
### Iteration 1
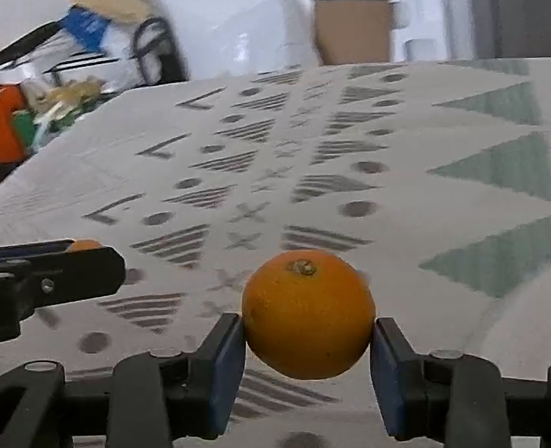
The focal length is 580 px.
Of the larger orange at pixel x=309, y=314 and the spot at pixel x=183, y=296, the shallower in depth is the larger orange at pixel x=309, y=314.

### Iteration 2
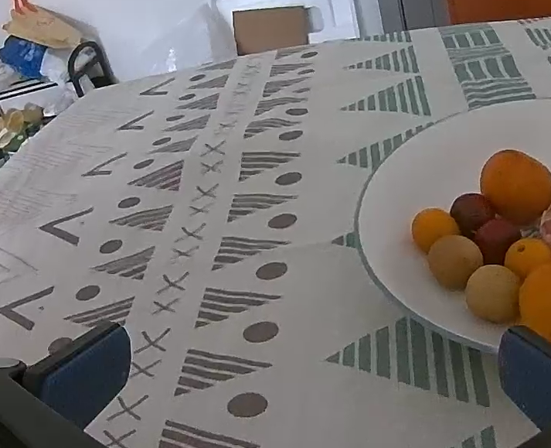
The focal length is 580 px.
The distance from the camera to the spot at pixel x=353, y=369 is 26.6 centimeters.
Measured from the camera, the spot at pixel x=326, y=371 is 26.9 centimeters away.
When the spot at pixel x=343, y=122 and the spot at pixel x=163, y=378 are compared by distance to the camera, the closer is the spot at pixel x=163, y=378.
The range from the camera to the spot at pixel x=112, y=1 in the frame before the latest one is 178.1 centimeters.
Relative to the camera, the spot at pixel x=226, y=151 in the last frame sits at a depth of 45.5 centimeters.
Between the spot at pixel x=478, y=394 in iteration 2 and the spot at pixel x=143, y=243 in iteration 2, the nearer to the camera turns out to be the spot at pixel x=478, y=394 in iteration 2.
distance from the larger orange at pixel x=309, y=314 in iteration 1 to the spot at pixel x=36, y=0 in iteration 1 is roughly 230.4 centimeters
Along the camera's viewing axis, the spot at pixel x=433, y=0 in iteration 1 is 154.5 centimeters out.
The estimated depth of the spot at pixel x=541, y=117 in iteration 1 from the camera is 35.6 centimeters.
